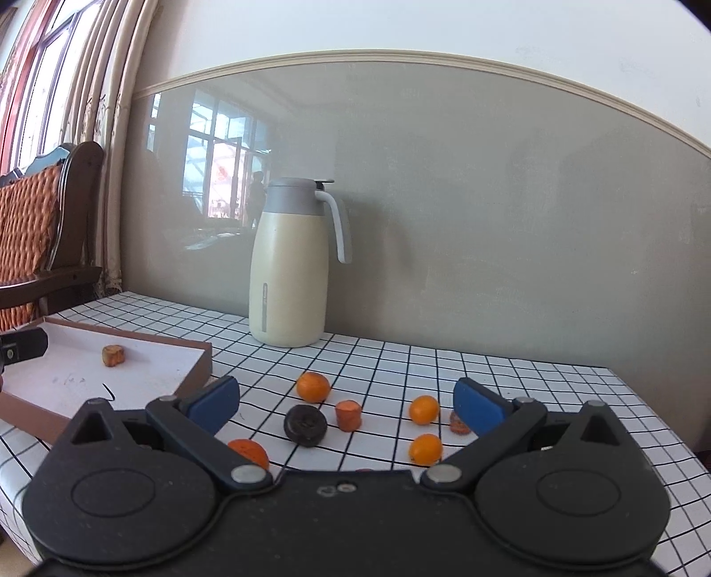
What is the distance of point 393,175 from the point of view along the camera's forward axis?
0.57 m

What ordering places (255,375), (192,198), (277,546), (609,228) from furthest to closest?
(192,198), (609,228), (255,375), (277,546)

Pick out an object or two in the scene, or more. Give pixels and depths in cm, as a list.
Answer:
- round orange fruit (313, 387): 37.4 cm
- short orange chunk (347, 415): 33.3 cm
- cream jug (288, 266): 50.2 cm
- checked tabletop (533, 381): 47.0 cm

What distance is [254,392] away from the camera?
391 millimetres

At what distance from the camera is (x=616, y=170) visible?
451 mm

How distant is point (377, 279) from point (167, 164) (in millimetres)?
579

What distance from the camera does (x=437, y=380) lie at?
0.47 m

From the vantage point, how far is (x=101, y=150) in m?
0.63

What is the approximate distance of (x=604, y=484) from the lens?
4.2 cm

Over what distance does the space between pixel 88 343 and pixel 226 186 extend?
0.43 meters

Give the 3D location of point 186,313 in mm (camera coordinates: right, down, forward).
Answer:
(-333, 22, 634)

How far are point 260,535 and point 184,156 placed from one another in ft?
2.66

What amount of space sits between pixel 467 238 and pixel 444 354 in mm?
212

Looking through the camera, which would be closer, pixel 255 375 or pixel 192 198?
pixel 255 375

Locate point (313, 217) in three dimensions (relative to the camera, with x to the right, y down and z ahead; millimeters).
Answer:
(-52, -132, 502)

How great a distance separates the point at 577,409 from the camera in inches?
15.02

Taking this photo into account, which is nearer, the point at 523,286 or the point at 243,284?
the point at 523,286

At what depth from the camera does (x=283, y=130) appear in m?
0.59
